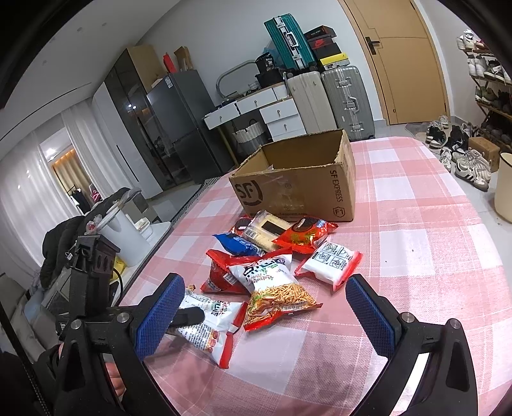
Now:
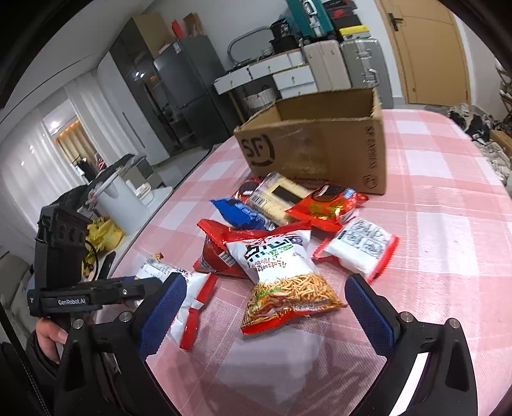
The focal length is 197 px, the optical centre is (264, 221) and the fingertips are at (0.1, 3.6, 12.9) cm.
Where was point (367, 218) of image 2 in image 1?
[337, 241]
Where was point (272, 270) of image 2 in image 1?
[263, 282]
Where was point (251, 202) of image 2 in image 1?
[245, 235]
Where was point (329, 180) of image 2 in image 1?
[306, 213]
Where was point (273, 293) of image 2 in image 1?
[265, 297]
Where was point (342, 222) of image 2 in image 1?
[315, 246]
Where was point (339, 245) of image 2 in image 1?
[313, 263]
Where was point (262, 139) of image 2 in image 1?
[252, 184]
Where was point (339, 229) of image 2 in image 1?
[313, 251]
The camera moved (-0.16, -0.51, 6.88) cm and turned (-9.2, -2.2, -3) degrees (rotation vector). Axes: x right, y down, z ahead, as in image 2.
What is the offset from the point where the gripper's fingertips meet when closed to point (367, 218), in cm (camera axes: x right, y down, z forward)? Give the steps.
Same point in image 1: (337, 241)
Lens distortion: too large to triangulate
Depth ~ 21.2 cm
Right of the camera ~ 12.3 cm
Down from the camera ~ -0.3 cm
From the fingertips = (right, down, depth) - fingertips = (12.3, -0.3, 21.2) - (0.1, 3.6, 12.9) = (12.2, -3.9, 8.3) cm
Between the fingers? no
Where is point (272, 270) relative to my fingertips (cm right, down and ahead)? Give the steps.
Same point in image 1: (263, 282)
Lens distortion: small
With the camera's turn undone = (263, 282) rotated by (9.2, 2.2, 3) degrees = (268, 249)
Shift in y = 249 - 270 = -21 px
Pixels from centre = 249 - 221 = 28 px
Depth = (focal length * move down - pixels from centre * move ahead) / shift = (197 * (-0.51) - 28 * 6.88) / (-21) = (-100.47 - 192.64) / (-21) = -293.11 / (-21) = 14.0 cm
Right of the camera = (x - centre x) * depth / focal length = (272 - 264) * 14.0 / 197 = 0.6 cm
Down from the camera = (y - centre y) * depth / focal length = (270 - 221) * 14.0 / 197 = 3.5 cm
From the fingertips = (right, down, depth) - fingertips = (0.6, 3.5, 14.0) - (0.1, 3.6, 12.9) = (0.5, -0.1, 1.1) cm
Between the fingers? maybe
